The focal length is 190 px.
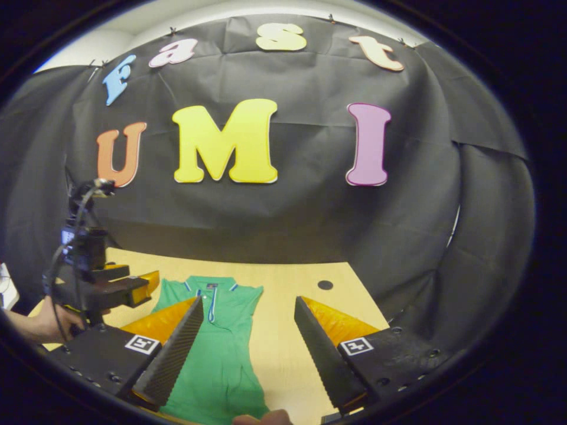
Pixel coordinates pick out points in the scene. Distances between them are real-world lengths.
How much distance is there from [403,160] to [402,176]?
61 millimetres

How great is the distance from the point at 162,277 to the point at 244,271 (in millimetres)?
301

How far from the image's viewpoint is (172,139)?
0.516 metres

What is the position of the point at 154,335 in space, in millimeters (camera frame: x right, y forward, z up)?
(-68, 64, -80)

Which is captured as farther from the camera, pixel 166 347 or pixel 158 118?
pixel 158 118

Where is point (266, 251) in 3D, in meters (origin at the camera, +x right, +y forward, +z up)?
(-0.061, 0.671, -0.160)

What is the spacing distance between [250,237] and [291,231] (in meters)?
0.142

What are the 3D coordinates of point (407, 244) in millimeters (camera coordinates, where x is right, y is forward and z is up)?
(504, 619, -135)

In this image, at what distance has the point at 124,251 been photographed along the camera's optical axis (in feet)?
2.040

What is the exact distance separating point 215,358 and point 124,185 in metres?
0.738

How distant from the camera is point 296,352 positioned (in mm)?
318

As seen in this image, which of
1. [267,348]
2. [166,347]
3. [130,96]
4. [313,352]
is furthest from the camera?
[130,96]

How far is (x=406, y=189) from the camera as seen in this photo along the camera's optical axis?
565 millimetres

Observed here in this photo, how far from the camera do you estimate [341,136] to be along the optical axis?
52.2 cm

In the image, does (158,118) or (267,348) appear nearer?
(267,348)

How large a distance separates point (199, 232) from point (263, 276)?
0.941 ft

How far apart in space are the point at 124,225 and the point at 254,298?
632 mm

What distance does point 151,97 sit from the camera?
453 millimetres

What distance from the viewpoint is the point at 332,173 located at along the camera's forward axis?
1.826 feet

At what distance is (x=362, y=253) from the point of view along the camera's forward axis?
673 millimetres

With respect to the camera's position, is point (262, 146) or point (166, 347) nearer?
point (166, 347)

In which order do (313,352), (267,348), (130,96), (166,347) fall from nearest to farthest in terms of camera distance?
(166,347)
(313,352)
(267,348)
(130,96)

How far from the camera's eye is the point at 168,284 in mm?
478
